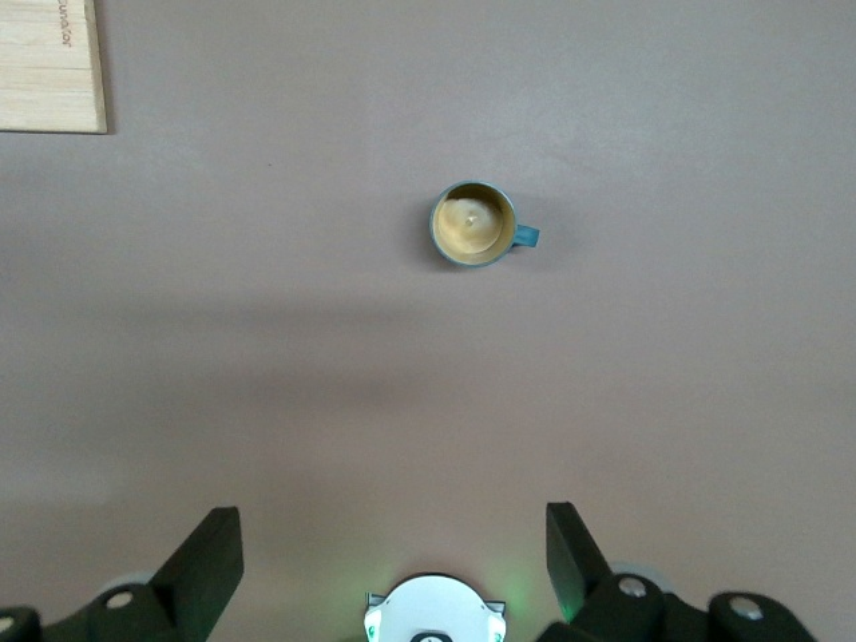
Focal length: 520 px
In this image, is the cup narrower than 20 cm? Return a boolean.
True
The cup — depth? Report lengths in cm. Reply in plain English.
Measured from the camera, the cup is 59.4 cm away.
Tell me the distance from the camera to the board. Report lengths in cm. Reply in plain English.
The distance from the camera to the board comes out to 57.3 cm.
